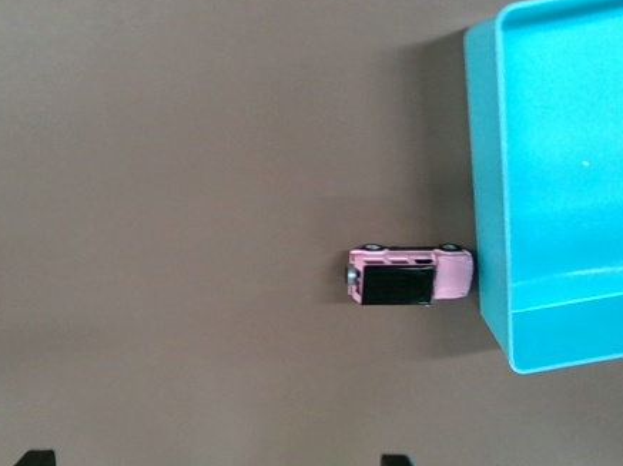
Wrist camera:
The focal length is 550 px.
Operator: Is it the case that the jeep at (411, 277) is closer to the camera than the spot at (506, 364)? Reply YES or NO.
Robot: YES
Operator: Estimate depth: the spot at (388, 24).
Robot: 52.8 centimeters
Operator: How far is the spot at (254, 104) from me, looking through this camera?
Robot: 53.6 centimeters
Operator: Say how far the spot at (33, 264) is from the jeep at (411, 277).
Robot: 39.2 centimeters
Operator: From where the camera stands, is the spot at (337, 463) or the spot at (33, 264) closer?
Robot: the spot at (33, 264)
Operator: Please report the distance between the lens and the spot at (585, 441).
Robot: 68.6 centimeters
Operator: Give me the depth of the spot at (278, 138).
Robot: 54.8 centimeters
